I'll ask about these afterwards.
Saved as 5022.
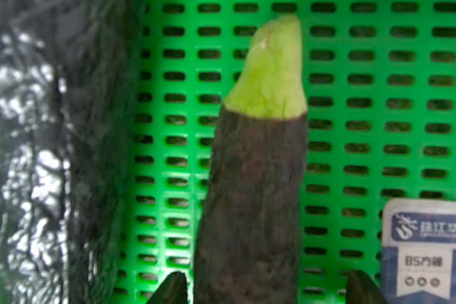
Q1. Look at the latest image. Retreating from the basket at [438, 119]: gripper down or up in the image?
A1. Down.

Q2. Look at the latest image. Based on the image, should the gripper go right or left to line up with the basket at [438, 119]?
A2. Right.

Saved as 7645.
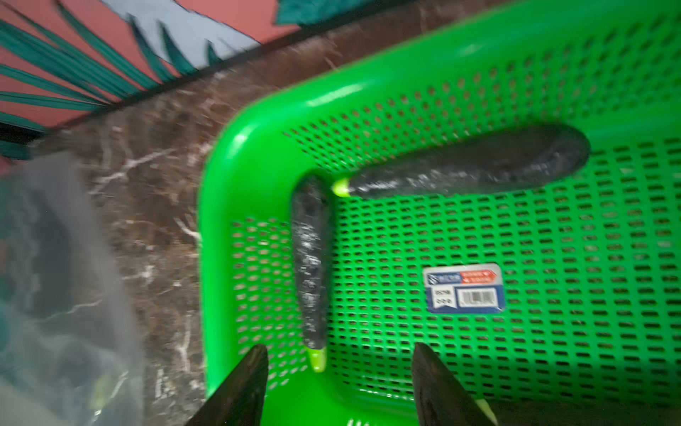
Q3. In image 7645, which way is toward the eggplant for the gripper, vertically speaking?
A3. Up.

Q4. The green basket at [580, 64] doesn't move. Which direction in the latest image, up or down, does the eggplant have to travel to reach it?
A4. Up.

